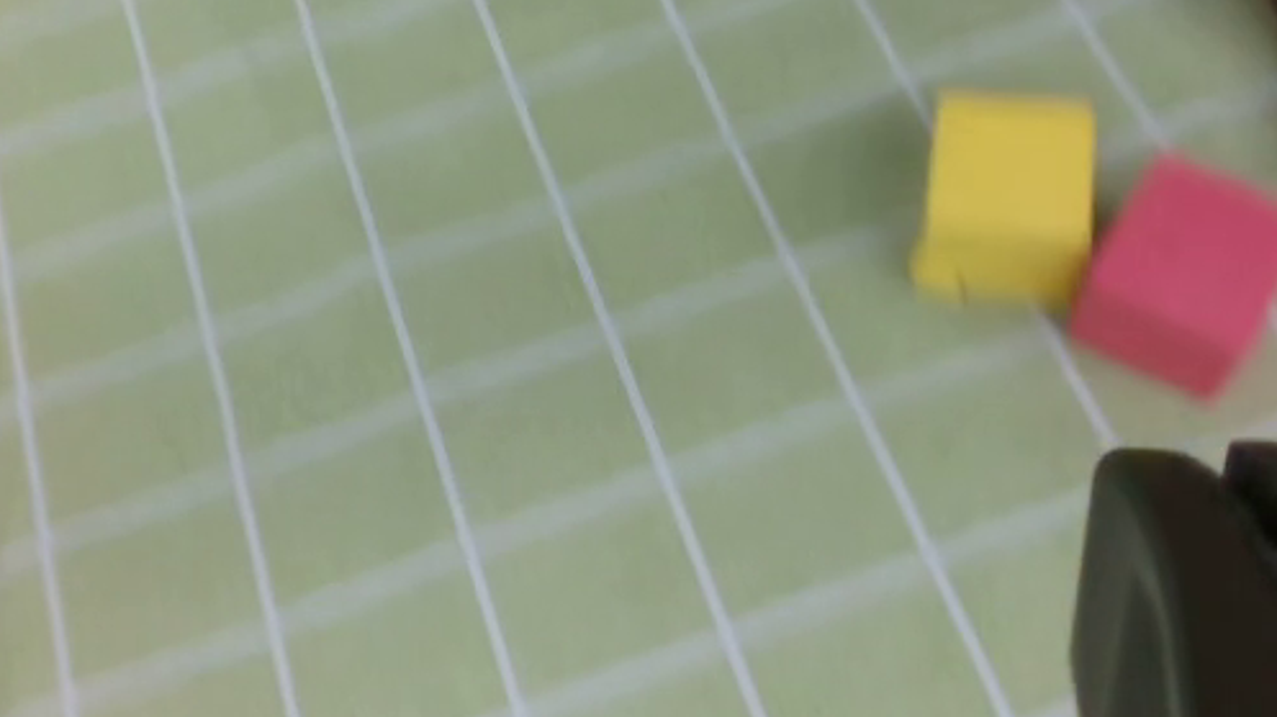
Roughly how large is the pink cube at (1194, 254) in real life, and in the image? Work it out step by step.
Actual size ≈ 5.0 cm
Opposite edges: (1139, 369), (1232, 177)
Size in pixels = √((1232 - 1139)² + (369 - 177)²) = 213 px
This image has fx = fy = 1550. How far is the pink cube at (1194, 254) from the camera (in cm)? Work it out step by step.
Depth = focal length × actual size / size in pixels = 1550 × 5.0 / 213 = 36.4 cm
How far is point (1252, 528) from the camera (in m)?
0.096
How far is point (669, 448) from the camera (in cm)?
38.4
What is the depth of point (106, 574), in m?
0.388
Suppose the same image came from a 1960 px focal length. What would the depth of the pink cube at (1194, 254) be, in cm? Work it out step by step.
Depth = focal length × actual size / size in pixels = 1960 × 5.0 / 213 = 46.0 cm
